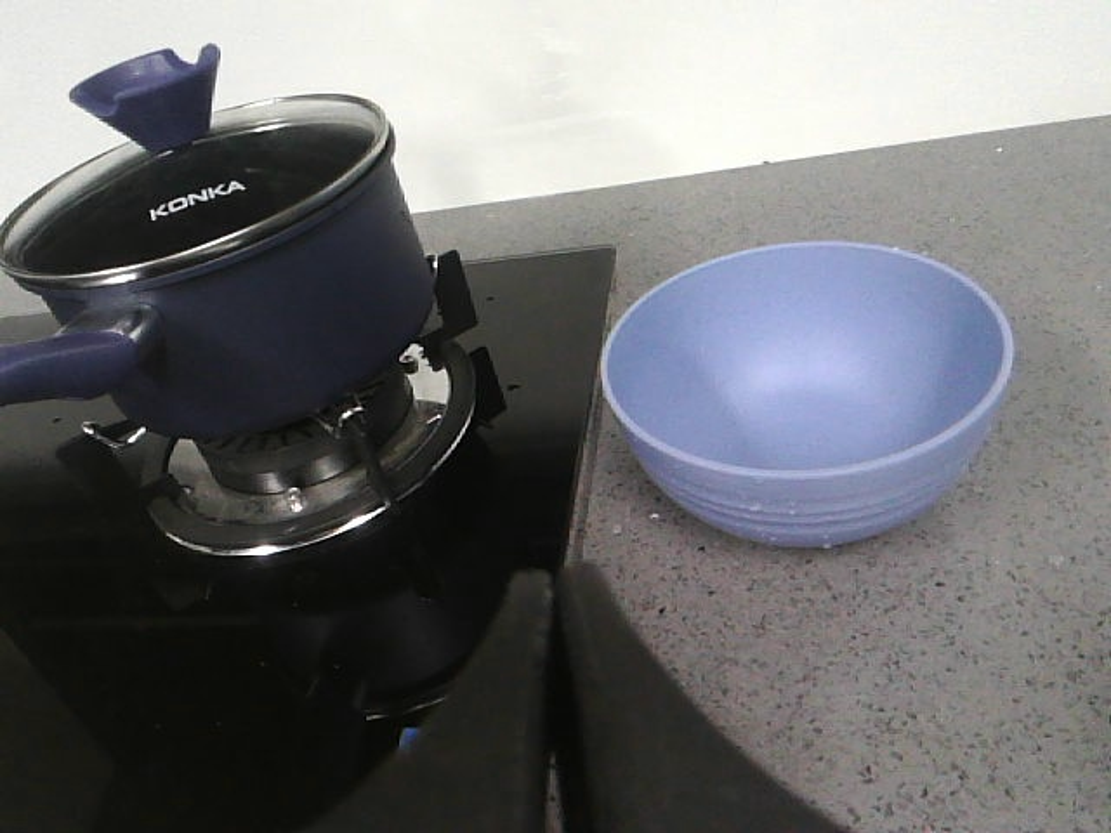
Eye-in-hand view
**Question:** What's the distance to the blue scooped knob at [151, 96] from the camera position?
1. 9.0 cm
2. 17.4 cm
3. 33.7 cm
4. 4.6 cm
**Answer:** 3

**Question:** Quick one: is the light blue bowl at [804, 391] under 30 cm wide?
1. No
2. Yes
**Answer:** 2

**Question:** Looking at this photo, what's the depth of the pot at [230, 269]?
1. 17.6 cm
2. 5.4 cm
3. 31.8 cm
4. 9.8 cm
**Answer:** 3

